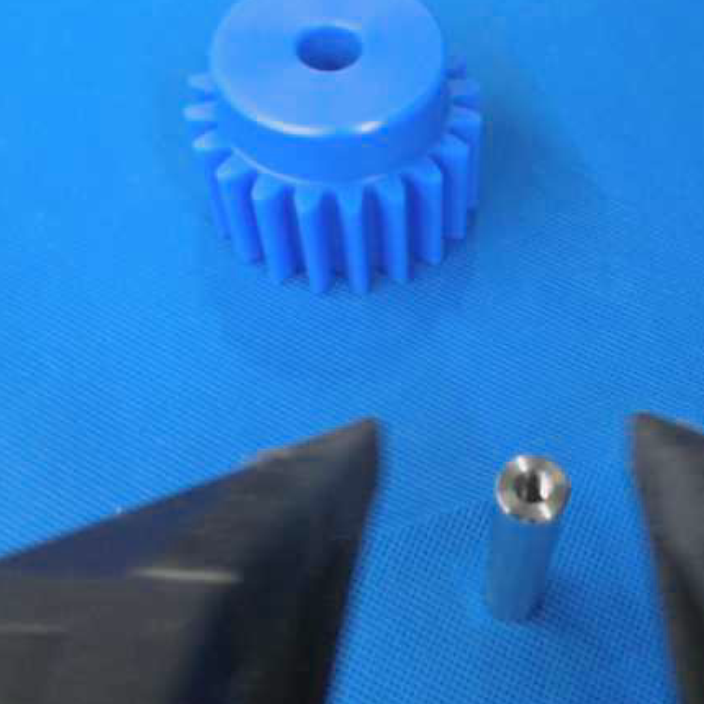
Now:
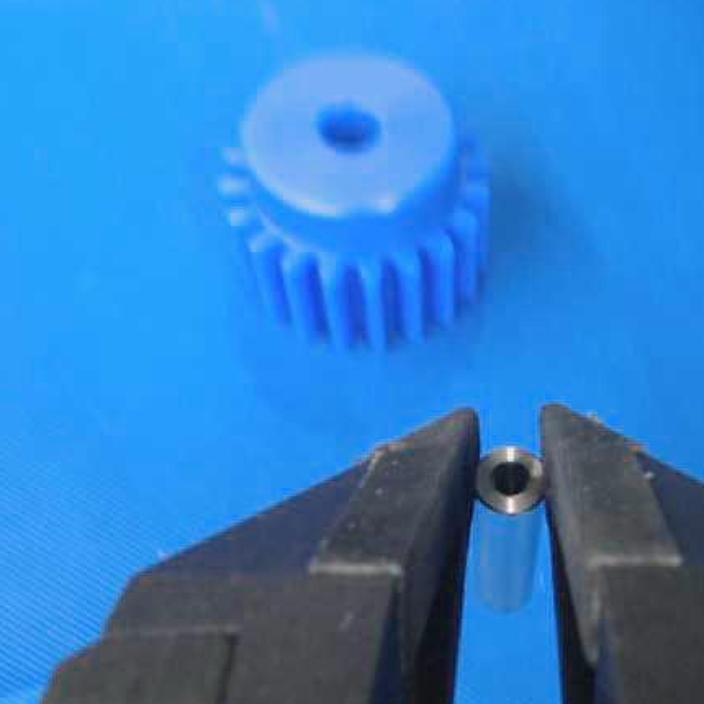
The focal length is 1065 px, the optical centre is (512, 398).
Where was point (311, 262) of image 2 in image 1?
[285, 190]
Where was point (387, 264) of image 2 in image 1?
[368, 193]
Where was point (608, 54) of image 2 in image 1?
out of view
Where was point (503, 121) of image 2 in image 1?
[496, 49]
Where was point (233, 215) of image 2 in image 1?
[200, 140]
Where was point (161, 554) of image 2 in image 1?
[121, 509]
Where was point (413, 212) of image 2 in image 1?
[398, 136]
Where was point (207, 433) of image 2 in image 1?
[172, 378]
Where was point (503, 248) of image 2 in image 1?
[495, 183]
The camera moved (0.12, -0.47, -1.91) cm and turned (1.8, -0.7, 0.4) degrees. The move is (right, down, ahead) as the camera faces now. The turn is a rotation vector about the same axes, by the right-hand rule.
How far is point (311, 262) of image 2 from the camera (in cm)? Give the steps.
In image 1: (285, 190)
Lens distortion: small
With the camera's turn undone = (285, 190) rotated by (-1.8, 0.7, -0.4) degrees = (298, 227)
Shift in y = 227 - 262 = -35 px
Pixels from centre = 227 - 398 = -171 px
Depth = (focal length * move down - pixels from centre * move ahead) / shift = (1065 * (-0.47) - (-171) * (-1.91)) / (-35) = (-500.55 - 326.61) / (-35) = -827.16 / (-35) = 23.6 cm
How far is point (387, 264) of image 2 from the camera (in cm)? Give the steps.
In image 1: (368, 193)
Lens distortion: small
With the camera's turn undone = (368, 193) rotated by (-1.8, 0.7, -0.4) degrees = (381, 229)
Shift in y = 229 - 264 = -35 px
Pixels from centre = 229 - 398 = -169 px
Depth = (focal length * move down - pixels from centre * move ahead) / shift = (1065 * (-0.47) - (-169) * (-1.91)) / (-35) = (-500.55 - 322.79) / (-35) = -823.34 / (-35) = 23.5 cm
